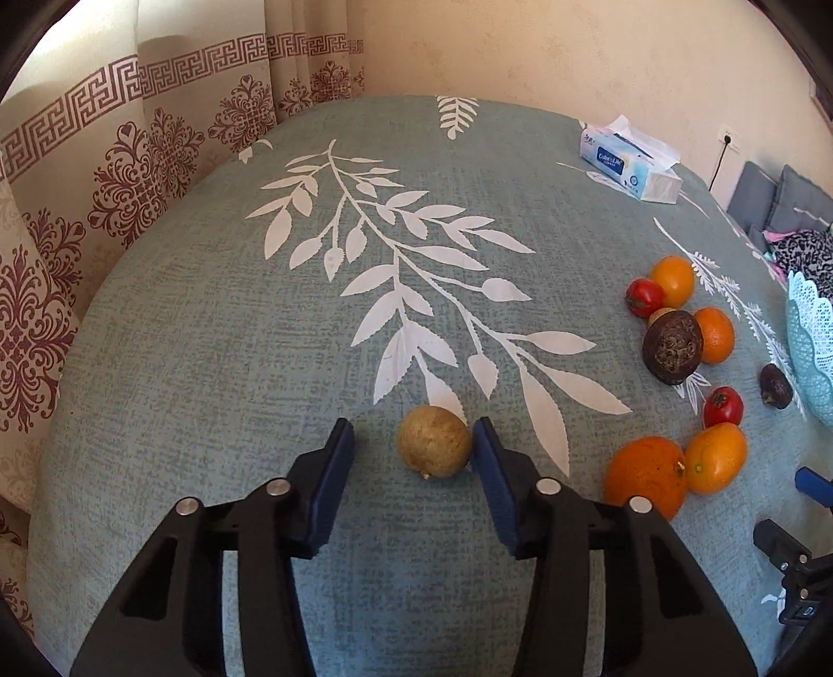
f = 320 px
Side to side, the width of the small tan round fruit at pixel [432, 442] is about 2.7 cm.
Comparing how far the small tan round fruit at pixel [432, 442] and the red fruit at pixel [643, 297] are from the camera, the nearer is the small tan round fruit.
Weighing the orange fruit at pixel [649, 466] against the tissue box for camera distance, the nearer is the orange fruit.
